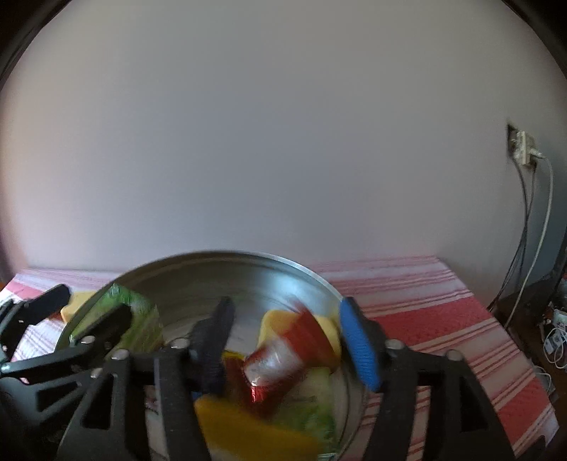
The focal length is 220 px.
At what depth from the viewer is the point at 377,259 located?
1.158 feet

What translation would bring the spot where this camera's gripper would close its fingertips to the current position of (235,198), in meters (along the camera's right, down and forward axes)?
(-0.071, -0.096, 0.164)

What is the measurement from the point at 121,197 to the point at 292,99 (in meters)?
0.30

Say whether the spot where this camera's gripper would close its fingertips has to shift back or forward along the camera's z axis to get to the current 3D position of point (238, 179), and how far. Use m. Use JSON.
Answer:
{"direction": "forward", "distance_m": 0.152}

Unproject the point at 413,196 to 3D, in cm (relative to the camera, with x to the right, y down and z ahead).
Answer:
(20.2, -7.3, 30.3)

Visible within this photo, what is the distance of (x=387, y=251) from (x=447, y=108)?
277 millimetres

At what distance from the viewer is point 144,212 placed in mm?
291

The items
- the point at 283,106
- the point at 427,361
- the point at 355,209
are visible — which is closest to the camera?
the point at 427,361

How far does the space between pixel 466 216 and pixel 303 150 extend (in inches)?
13.54

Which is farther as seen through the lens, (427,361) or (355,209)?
(355,209)

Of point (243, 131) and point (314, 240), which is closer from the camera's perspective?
point (243, 131)

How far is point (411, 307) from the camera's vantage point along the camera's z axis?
270 millimetres

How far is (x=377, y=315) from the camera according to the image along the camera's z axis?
0.875 ft

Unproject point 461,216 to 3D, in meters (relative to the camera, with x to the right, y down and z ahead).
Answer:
(0.338, -0.049, 0.322)

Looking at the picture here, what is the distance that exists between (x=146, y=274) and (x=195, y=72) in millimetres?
269

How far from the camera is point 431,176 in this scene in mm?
288

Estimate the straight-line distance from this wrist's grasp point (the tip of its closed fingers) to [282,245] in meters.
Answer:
0.20

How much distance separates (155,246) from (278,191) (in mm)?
220

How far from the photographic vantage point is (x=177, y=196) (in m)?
0.28

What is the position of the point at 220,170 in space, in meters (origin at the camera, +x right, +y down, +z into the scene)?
(-0.087, -0.096, 0.274)

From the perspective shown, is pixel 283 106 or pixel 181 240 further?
pixel 181 240

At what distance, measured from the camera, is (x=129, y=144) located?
0.791 feet

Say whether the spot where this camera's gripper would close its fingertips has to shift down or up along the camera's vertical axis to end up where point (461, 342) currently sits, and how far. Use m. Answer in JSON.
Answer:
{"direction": "down", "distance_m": 0.098}

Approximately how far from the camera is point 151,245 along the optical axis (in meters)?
0.32

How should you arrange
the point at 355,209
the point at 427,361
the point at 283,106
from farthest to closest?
the point at 355,209 → the point at 283,106 → the point at 427,361

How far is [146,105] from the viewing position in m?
0.22

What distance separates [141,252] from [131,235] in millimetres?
36
